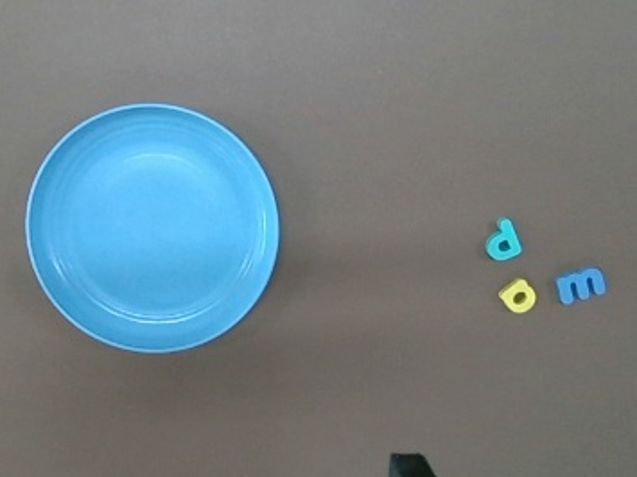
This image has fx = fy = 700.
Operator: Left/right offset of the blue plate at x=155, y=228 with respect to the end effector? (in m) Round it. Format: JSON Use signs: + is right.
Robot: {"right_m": -0.05}
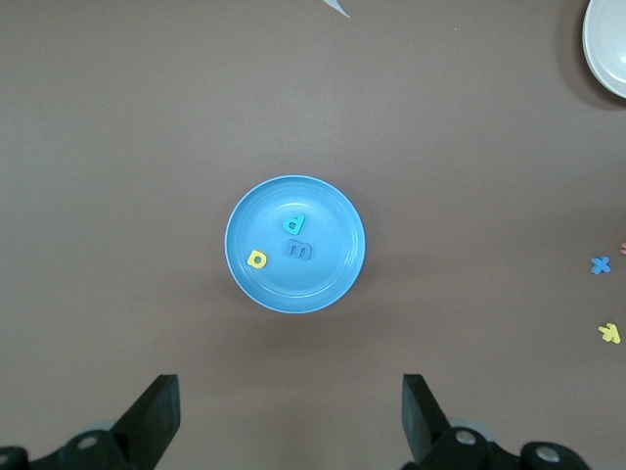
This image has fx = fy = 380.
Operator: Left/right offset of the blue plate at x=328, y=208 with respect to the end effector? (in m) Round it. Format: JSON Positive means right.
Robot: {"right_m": 0.03}
